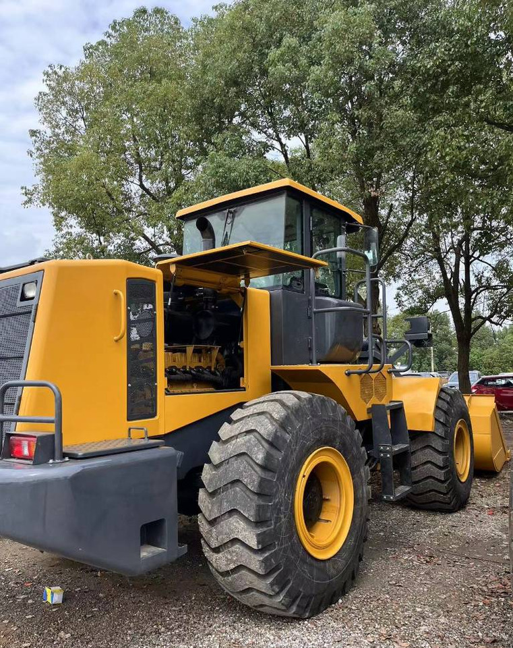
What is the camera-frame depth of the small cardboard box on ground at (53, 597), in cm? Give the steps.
Edge pixels: (43, 596), (63, 596)
Actual size parallel to the image plane: about 13.6 cm
Size in pixels = 63 - 43 = 20 px
Focal length: about 550 px
Depth = focal length * actual size / size in pixels = 550 * 13.6 / 20 = 374.0 cm
